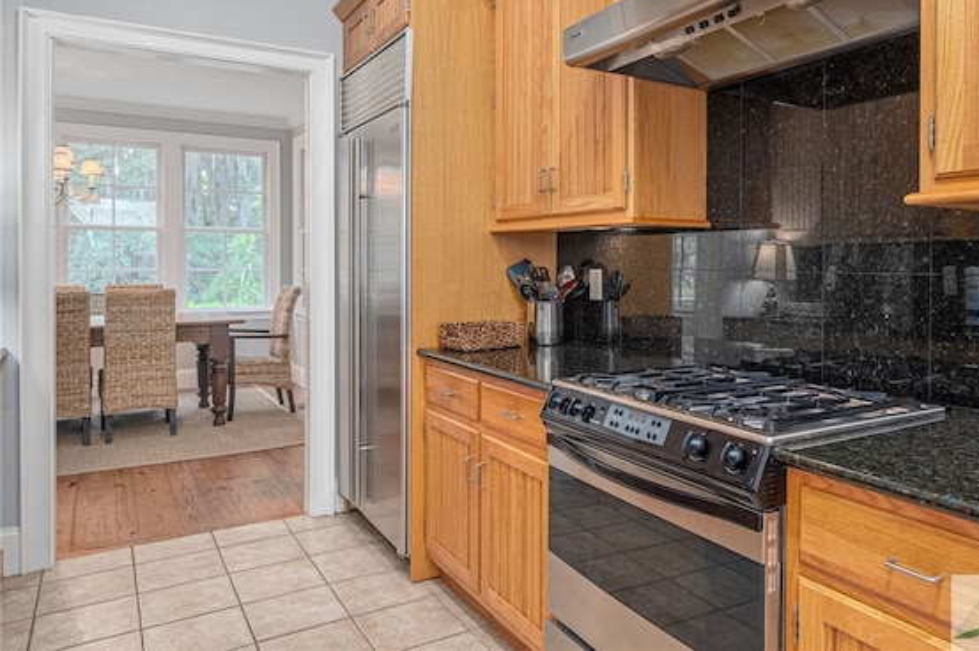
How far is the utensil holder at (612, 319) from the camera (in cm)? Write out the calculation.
Endpoints: (612, 300), (611, 343)
Actual size ≈ 16.4 cm
Size in the image = sqrt((612 - 611)^2 + (343 - 300)^2) = 43 px
Focal length ≈ 750 px
Distance = focal length * actual size / size in the image = 750 * 16.4 / 43 = 286.0 cm
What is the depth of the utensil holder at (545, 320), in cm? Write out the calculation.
Endpoints: (547, 300), (547, 346)
Actual size ≈ 17.9 cm
Size in the image = 346 - 300 = 46 px
Distance = focal length * actual size / size in the image = 750 * 17.9 / 46 = 291.8 cm
